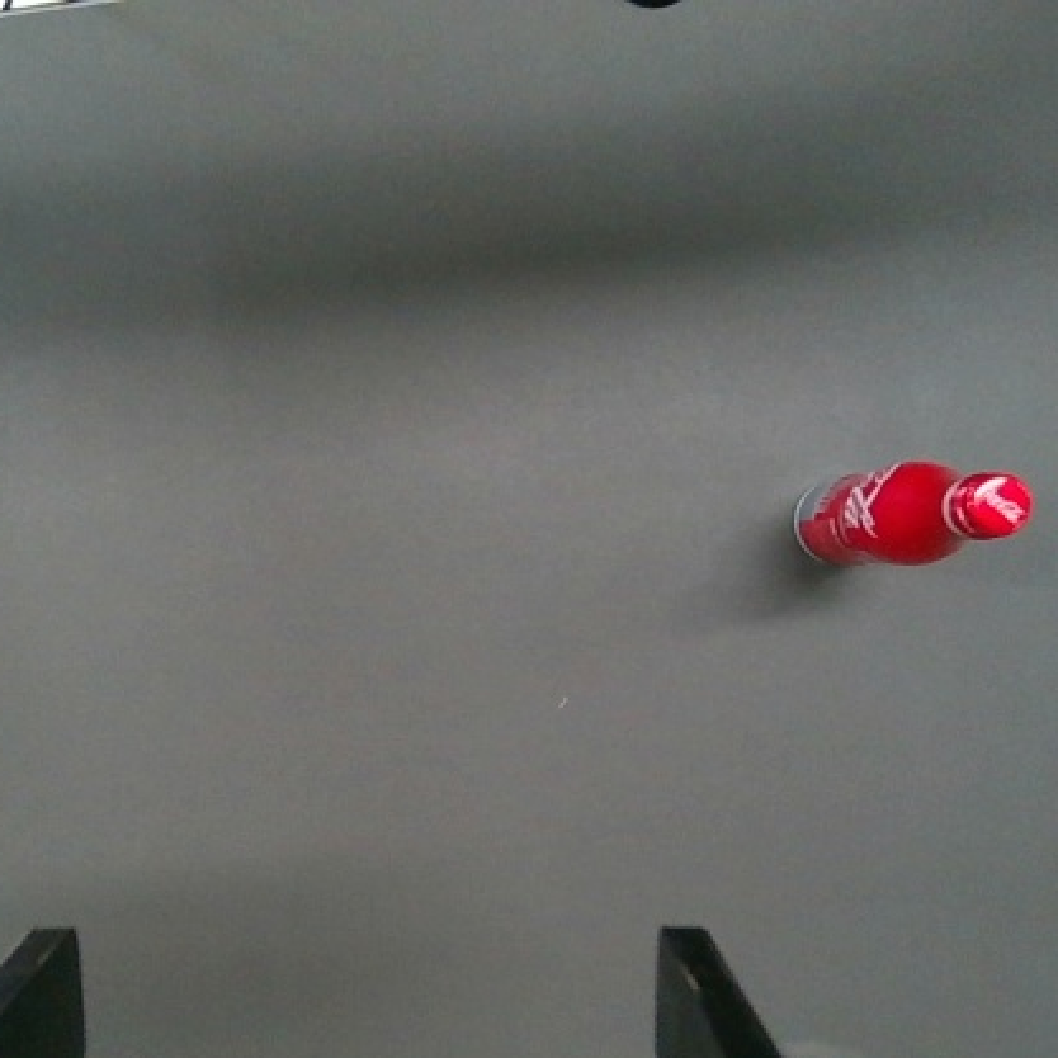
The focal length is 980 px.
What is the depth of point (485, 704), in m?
0.598
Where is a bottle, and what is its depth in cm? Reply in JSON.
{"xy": [907, 513], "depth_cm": 45.3}
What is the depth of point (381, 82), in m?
0.588
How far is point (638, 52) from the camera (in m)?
0.583
